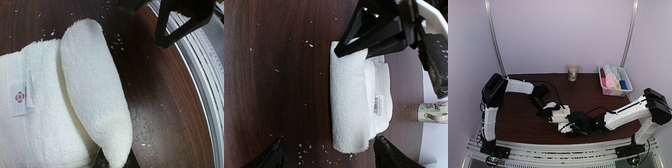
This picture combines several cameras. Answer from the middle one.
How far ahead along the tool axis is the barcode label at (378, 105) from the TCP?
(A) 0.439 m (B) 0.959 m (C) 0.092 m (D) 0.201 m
C
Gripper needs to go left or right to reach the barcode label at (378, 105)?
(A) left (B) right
B
